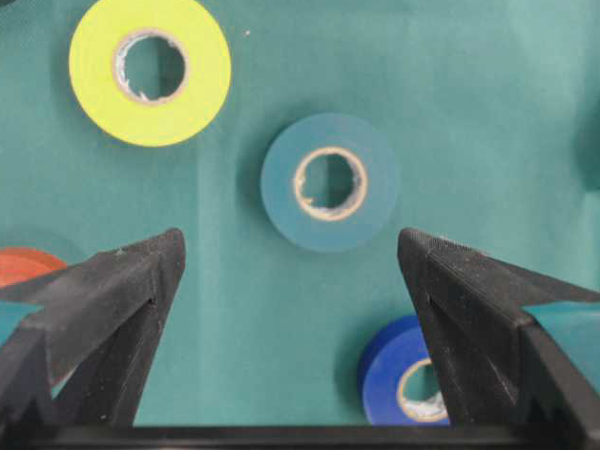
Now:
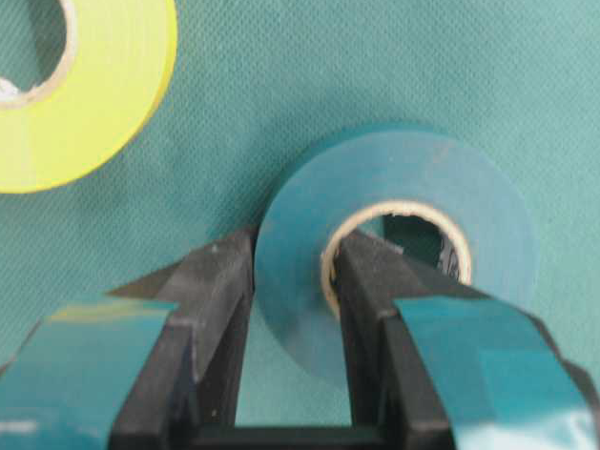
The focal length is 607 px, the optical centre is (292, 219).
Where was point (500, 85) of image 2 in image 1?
[386, 110]
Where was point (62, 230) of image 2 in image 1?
[161, 174]
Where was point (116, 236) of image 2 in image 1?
[189, 179]
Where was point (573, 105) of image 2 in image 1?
[423, 121]
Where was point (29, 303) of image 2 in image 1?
[138, 214]
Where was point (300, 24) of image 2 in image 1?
[289, 75]
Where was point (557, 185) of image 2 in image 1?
[417, 162]
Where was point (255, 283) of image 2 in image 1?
moved
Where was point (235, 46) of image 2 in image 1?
[257, 84]
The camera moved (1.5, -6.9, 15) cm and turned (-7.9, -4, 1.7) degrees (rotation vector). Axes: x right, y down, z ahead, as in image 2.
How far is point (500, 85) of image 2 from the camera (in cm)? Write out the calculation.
Same point in image 1: (386, 110)
Lens distortion: small
With the camera's turn undone = (386, 110) rotated by (7.9, 4, -1.7) degrees = (429, 15)
Parallax in x = 429 - 500 = -71 px
Pixels from centre = 429 - 292 = 137 px
Depth = (focal length × move right - pixels from centre × move ahead) / parallax = (607 × 1.5 - 137 × 15) / (-71) = (910.5 - 2055) / (-71) = -1144.5 / (-71) = 16.1 cm
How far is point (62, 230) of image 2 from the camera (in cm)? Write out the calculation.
Same point in image 1: (161, 174)
Lens distortion: small
With the camera's turn undone = (161, 174) rotated by (7.9, 4, -1.7) degrees = (200, 93)
Parallax in x = 200 - 62 = 138 px
Pixels from centre = 200 - 292 = -92 px
Depth = (focal length × move right - pixels from centre × move ahead) / parallax = (607 × 1.5 - (-92) × 15) / 138 = (910.5 - (-1380)) / 138 = 2290.5 / 138 = 16.6 cm
